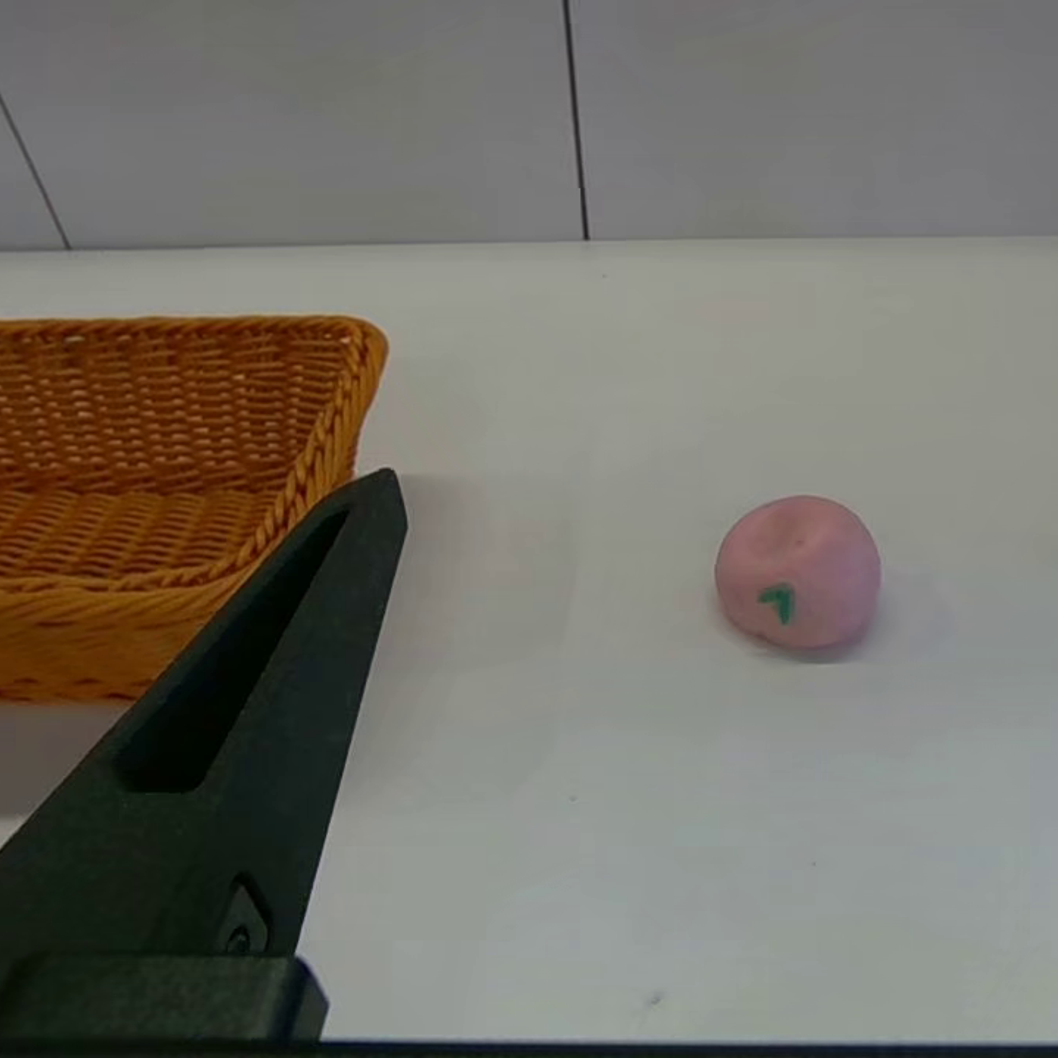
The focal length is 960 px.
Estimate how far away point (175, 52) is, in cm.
56.2
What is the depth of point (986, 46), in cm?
55.5
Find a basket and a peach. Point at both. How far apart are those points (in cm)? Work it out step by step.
Basket: at (30, 485), depth ≈ 46.2 cm
Peach: at (797, 572), depth ≈ 34.8 cm
Gap in the image plane ≈ 35.9 cm
Depth gap = 46.2 - 34.8 = 11.4 cm
Straight-line distance = sqrt(gap in the image plane^2 + depth gap^2) = sqrt(35.9^2 + 11.4^2) = 37.7 cm
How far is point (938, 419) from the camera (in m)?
0.49
